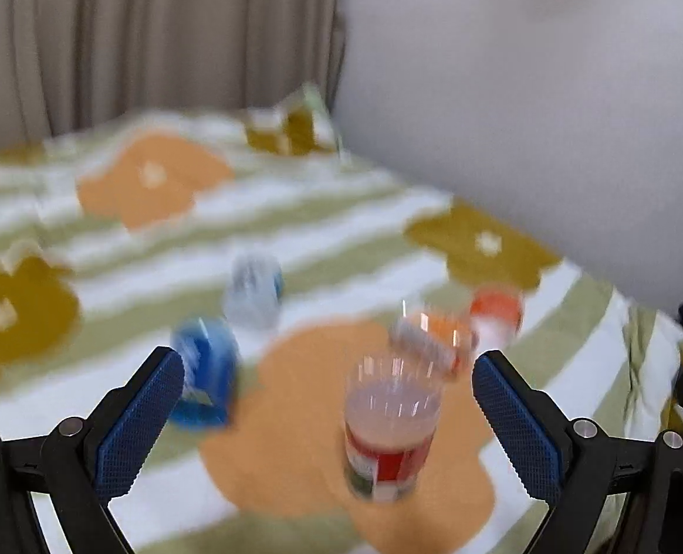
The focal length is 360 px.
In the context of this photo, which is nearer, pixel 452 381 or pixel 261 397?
pixel 261 397

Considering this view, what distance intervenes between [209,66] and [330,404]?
985 millimetres

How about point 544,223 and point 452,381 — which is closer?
point 452,381

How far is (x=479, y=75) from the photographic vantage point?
72.4 cm

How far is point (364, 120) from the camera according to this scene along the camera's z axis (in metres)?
1.05

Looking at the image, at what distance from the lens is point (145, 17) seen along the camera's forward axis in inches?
26.23

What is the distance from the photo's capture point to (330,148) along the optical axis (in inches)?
34.22

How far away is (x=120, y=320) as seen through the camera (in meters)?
0.38

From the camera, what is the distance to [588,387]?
36.1cm

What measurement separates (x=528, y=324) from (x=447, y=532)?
12.39 inches

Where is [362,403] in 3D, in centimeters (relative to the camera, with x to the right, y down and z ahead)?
(1.4, 7.9, 21.8)

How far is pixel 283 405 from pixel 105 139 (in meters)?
0.72

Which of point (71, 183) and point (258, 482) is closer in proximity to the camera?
point (258, 482)

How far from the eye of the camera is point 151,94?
31.75 inches

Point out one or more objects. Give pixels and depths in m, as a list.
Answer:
- bedspread (36, 409): 0.248 m

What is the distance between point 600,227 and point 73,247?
102.3 centimetres

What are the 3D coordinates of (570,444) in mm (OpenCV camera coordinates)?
(53, 39, 65)

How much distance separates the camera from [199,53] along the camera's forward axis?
0.82 meters
